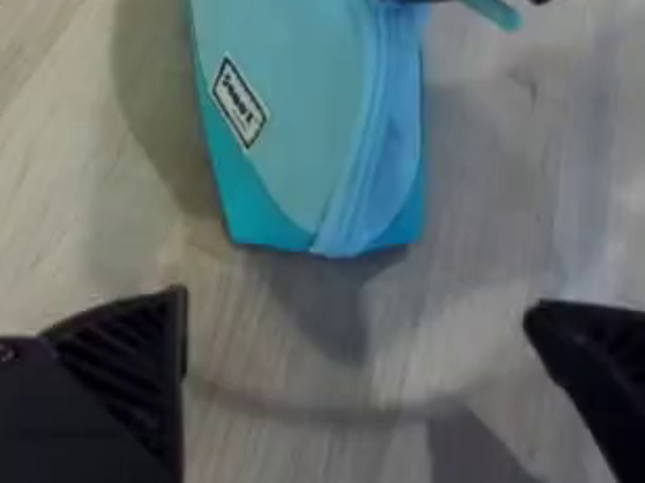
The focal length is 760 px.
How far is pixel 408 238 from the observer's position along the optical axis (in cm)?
30.6

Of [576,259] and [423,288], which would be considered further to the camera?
[576,259]

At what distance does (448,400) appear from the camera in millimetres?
282

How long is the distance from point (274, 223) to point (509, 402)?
106mm

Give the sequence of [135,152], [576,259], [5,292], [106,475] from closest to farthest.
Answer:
1. [106,475]
2. [5,292]
3. [135,152]
4. [576,259]

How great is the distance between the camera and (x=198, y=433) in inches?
9.82

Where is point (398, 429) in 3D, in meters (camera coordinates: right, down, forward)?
(0.025, 0.064, 0.270)

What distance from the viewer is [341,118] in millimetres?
246

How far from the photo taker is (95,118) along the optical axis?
309 millimetres

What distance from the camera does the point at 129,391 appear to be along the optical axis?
15.8 cm

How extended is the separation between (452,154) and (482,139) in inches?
0.73

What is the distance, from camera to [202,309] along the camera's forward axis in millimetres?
275

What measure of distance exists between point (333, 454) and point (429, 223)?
10.9 centimetres

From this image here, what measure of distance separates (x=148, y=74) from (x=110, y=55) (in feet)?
0.064

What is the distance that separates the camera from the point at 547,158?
14.27 inches

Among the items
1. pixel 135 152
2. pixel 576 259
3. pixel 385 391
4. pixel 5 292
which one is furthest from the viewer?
pixel 576 259

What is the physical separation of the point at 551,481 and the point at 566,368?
0.095 metres

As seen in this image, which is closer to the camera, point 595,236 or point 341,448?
point 341,448

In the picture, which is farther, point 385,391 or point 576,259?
point 576,259

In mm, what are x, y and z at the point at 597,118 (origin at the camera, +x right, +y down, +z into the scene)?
(127, -58, 387)

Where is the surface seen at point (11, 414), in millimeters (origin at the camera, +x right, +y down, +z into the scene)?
(-59, 33, 138)

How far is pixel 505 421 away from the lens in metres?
0.284

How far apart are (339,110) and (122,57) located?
13.3 cm
